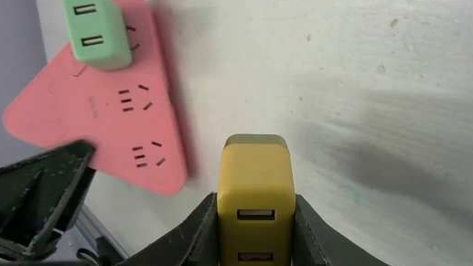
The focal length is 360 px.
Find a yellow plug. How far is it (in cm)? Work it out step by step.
Pixel: (253, 205)
Opposite edges: (217, 206), (295, 206)
Span in the image = 295 - 217 = 78 px
Physical span ≈ 2.6 cm
Distance = focal length · physical span / span in the image = 360 · 2.6 / 78 = 12.0 cm
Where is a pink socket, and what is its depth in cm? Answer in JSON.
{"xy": [97, 110], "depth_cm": 25.5}
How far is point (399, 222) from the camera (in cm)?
16.5
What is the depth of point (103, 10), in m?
0.21
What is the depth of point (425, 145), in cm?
14.7
